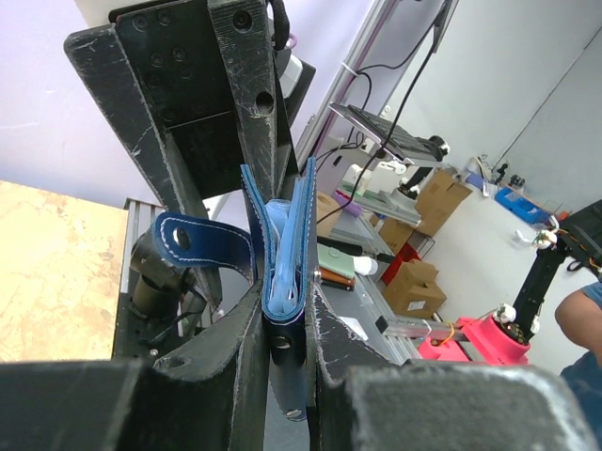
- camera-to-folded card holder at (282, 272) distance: 114 mm
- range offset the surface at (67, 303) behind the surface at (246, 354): 396 mm
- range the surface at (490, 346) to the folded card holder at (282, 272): 883 mm
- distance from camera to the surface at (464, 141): 2733 mm
